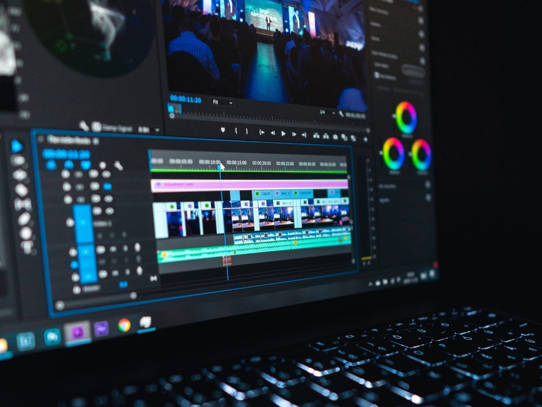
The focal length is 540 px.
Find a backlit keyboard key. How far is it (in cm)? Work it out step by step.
Location: (428, 356)
Edges: (405, 352), (451, 359)
Apparent span = √((451 - 405)² + (359 - 352)²) = 47 px
True span ≈ 1.5 cm
Distance from the camera = focal length × true span / apparent span = 540 × 1.5 / 47 = 17.2 cm
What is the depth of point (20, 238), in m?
0.16
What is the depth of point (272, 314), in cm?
20.7
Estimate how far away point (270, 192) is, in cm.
20.8
